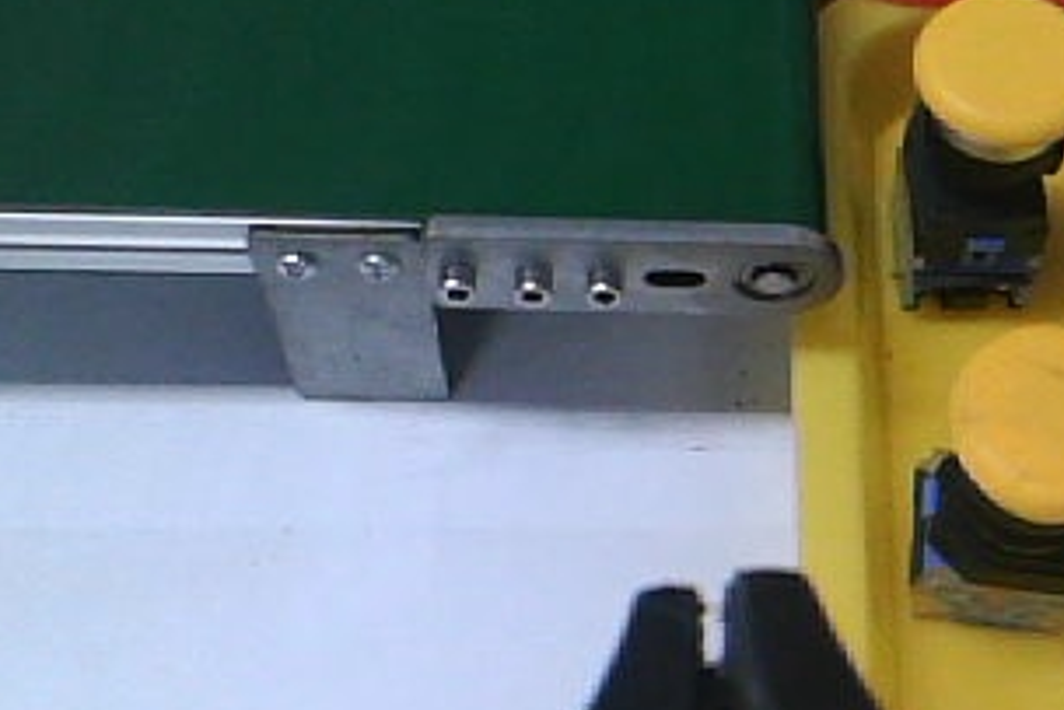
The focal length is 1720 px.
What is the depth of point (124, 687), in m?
0.348
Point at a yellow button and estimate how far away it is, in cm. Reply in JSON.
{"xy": [1055, 424], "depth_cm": 30.3}
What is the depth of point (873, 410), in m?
0.370
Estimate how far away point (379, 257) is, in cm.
33.1
